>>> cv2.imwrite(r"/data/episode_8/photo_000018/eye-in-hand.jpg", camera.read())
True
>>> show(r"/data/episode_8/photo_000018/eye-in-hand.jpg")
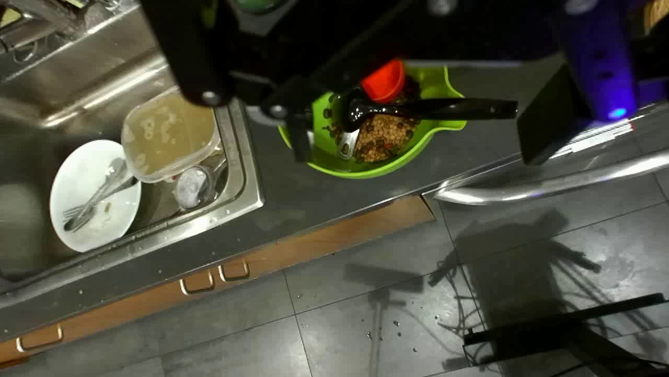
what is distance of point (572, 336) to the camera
Approx. 1.018 m

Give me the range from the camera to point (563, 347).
Approx. 1.037 m

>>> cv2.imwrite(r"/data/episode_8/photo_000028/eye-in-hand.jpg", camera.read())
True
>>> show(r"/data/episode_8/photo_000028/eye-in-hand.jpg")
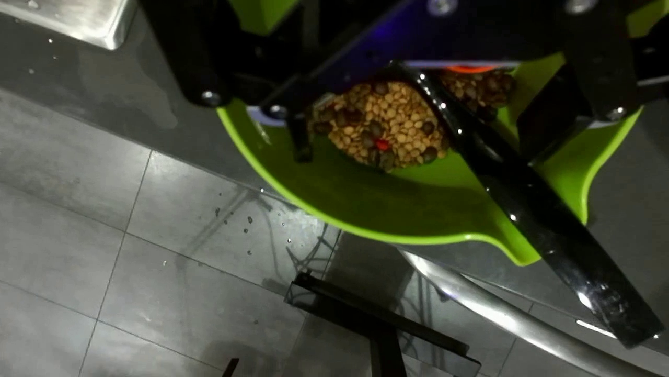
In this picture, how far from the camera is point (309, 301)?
Approx. 1.075 m

